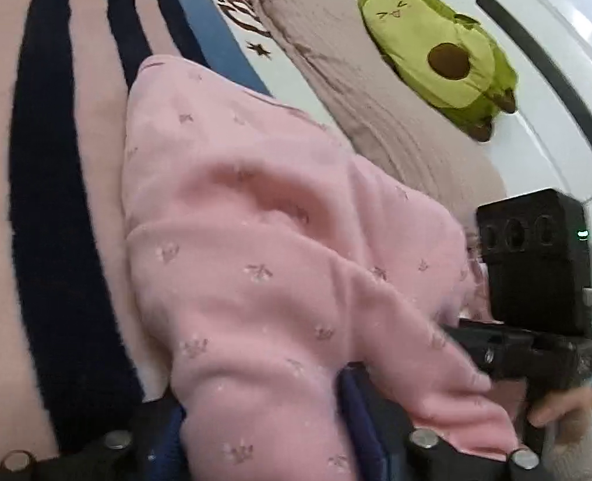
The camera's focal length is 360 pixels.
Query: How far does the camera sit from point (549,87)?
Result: About 0.590m.
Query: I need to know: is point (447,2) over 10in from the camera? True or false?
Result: True.
